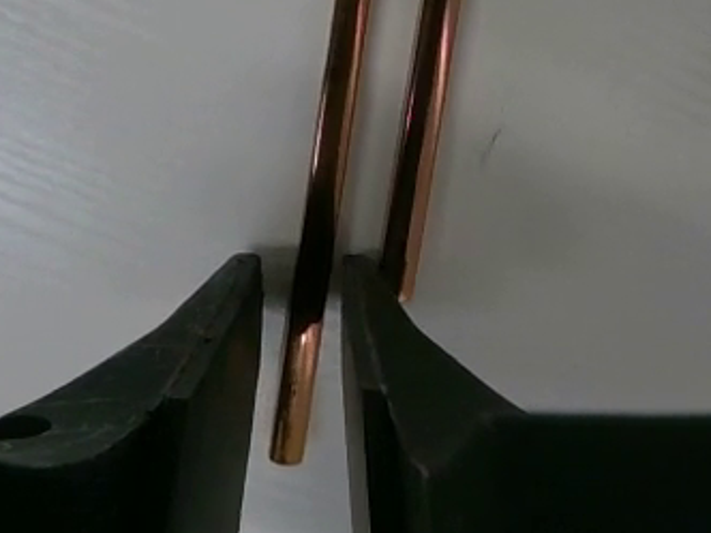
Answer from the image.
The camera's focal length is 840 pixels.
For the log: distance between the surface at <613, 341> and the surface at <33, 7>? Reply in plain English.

11.6 centimetres

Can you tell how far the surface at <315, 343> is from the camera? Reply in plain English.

Close to 15.5 centimetres.

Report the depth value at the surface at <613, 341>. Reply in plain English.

Around 15.8 centimetres.

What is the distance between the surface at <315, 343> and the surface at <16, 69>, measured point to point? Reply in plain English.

Best guess: 7.0 centimetres.

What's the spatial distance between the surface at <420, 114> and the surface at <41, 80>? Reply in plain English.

Best guess: 6.2 centimetres.

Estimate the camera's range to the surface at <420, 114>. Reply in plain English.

Roughly 13.6 centimetres.

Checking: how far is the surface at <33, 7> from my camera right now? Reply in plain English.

Close to 12.8 centimetres.

